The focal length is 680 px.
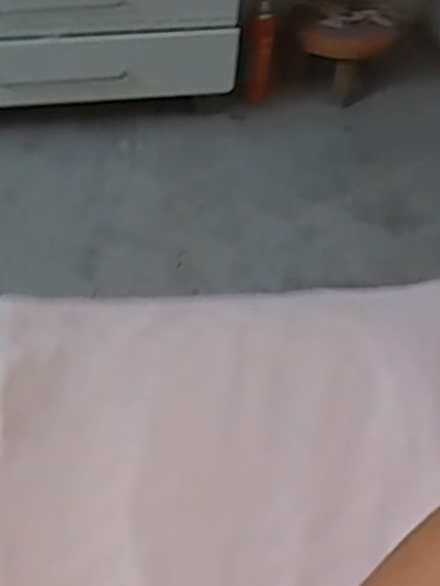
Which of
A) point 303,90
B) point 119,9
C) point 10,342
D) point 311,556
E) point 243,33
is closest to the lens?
point 311,556

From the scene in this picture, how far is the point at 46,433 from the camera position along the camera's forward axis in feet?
1.71

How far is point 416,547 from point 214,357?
0.30m

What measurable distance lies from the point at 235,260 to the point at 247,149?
0.35m

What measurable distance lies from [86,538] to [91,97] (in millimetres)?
1228

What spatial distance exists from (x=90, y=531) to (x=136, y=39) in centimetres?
119.2

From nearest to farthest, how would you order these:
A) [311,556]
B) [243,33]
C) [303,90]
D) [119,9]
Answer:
[311,556], [119,9], [243,33], [303,90]

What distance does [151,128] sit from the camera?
158.7cm

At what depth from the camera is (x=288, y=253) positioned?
141.6cm

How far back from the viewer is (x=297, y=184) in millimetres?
1600

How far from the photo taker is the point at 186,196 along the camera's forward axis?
4.987 ft

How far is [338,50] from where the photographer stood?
166.7cm

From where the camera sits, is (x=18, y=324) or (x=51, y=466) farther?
(x=18, y=324)

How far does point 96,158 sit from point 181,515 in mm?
1174

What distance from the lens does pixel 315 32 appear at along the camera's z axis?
5.274ft

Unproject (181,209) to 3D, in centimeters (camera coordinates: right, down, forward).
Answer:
(-8.4, -18.3, 149.2)

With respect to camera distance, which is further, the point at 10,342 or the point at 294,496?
the point at 10,342

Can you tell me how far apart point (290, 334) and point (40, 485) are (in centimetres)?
24.4

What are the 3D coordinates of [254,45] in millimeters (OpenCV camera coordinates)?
(86, -597, 1601)

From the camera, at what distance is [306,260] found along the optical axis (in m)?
1.40

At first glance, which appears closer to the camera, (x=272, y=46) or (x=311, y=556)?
(x=311, y=556)

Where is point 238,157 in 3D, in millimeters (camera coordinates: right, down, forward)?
(46, -324, 1611)

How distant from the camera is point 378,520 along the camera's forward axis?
1.637ft
